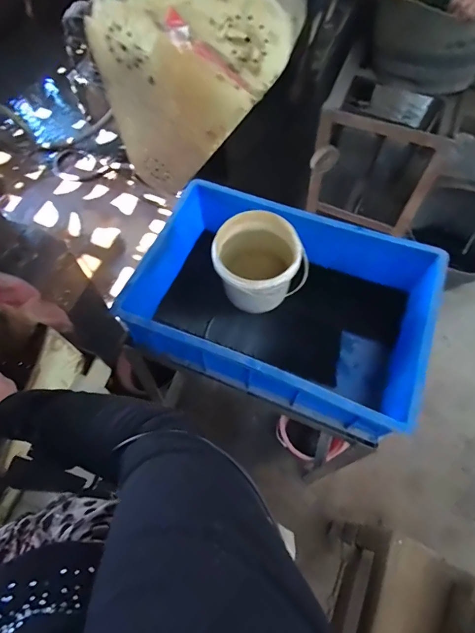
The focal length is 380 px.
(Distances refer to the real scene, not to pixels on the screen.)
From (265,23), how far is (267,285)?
25.83 inches

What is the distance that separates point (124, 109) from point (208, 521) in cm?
143.2

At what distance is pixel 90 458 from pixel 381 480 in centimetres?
103.8

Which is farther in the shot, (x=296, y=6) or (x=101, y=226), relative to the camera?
(x=101, y=226)

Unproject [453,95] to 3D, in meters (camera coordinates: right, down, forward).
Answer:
(0.650, -0.667, 1.140)

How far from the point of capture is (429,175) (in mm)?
1102

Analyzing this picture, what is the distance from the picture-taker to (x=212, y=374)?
71.4 centimetres

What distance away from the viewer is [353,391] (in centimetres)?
71.0

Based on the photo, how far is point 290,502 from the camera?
1202 mm

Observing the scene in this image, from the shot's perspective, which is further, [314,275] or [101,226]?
[101,226]

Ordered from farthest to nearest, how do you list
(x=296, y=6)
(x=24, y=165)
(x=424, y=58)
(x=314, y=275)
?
1. (x=24, y=165)
2. (x=424, y=58)
3. (x=296, y=6)
4. (x=314, y=275)

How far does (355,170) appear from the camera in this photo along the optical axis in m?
1.780

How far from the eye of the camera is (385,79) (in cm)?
114.5

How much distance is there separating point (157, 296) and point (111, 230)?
3.304 ft

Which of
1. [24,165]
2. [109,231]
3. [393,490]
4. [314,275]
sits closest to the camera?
[314,275]

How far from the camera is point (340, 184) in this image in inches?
72.57

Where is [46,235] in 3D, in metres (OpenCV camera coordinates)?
(-0.426, -0.180, 0.841)

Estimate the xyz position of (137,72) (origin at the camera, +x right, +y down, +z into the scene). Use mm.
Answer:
(-303, -738, 1140)

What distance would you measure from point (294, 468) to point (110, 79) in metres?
1.392

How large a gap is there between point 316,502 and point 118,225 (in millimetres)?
1351

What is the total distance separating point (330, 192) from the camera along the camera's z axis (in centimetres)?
187.7

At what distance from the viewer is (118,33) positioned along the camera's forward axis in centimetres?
102.6

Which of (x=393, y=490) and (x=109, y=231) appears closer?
(x=393, y=490)
